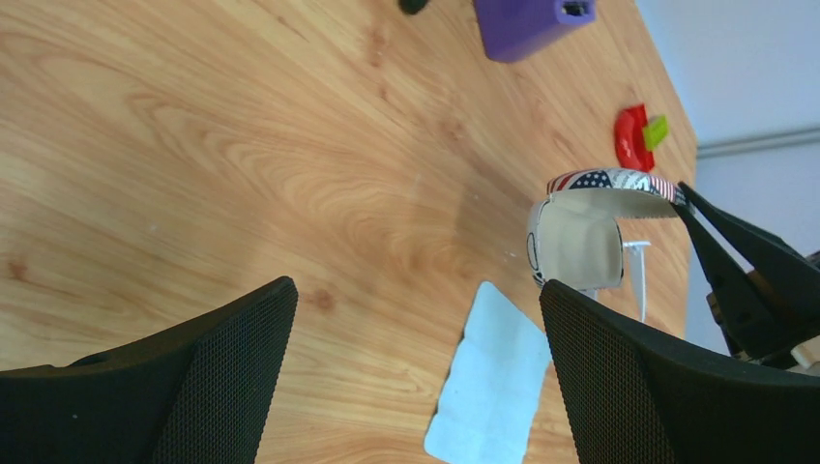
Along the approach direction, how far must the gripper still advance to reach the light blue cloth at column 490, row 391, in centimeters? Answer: 4.3 centimeters
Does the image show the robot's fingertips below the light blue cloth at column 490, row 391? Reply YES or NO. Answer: NO
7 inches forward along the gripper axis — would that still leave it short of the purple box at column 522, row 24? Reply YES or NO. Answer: YES
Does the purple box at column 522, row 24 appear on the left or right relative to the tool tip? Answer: Right
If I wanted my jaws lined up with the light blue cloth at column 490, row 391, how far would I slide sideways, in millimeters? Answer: Right: 61 millimeters
